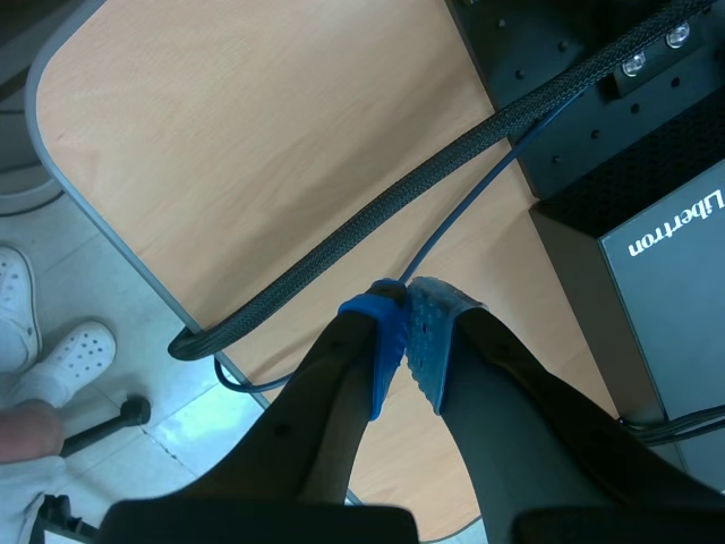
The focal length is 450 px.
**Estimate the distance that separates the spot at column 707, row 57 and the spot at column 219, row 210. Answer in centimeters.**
~31.9cm

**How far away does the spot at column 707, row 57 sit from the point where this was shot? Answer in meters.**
~0.278m

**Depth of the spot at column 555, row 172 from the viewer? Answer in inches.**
~11.4in

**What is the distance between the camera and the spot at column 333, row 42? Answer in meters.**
~0.247m

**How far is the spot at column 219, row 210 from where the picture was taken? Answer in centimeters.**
~26.8cm

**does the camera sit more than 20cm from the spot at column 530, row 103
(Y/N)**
Y

